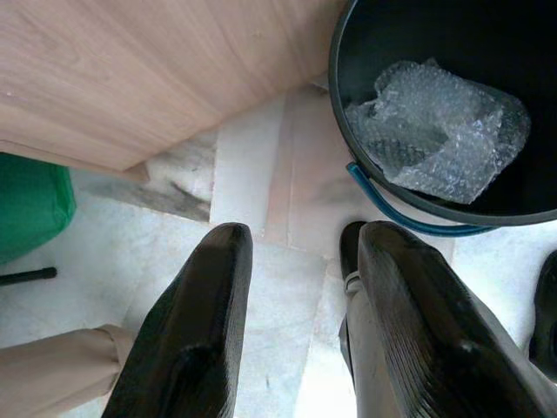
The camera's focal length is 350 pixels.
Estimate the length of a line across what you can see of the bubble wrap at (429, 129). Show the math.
Physical size ≈ 19.1 cm
Opposite edges: (368, 101), (507, 165)
Apparent size = sqrt((507 - 368)^2 + (165 - 101)^2) = 153 px
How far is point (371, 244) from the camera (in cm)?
8.8
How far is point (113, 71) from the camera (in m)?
0.355
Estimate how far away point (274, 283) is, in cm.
63.1
